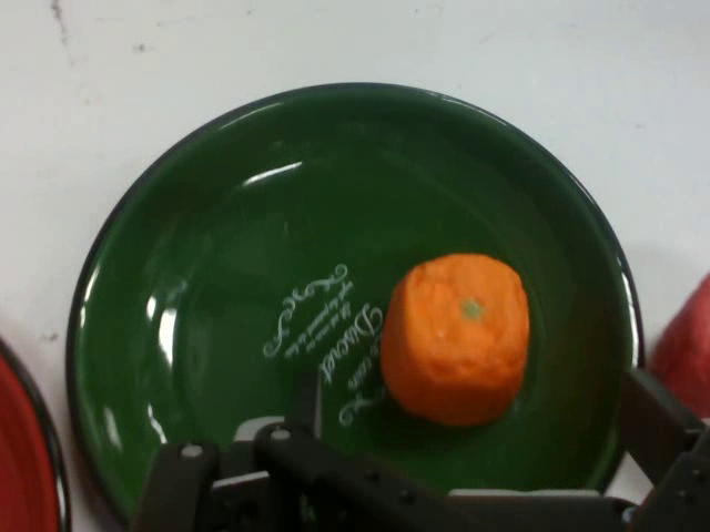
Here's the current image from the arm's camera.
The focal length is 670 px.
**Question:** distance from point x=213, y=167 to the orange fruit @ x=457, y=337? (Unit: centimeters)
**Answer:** 13.6cm

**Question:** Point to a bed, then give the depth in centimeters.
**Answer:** The camera can't see the bed from here.

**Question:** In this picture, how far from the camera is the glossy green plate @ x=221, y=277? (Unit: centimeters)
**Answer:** 29.7cm

